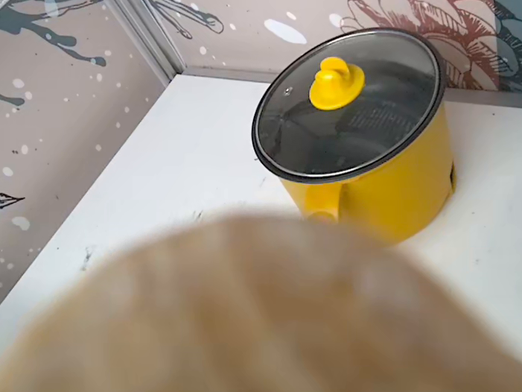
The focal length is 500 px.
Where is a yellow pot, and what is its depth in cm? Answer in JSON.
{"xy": [352, 126], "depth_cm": 41.1}
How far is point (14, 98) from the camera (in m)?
0.721
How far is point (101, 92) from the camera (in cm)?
81.8
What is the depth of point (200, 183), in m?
0.659
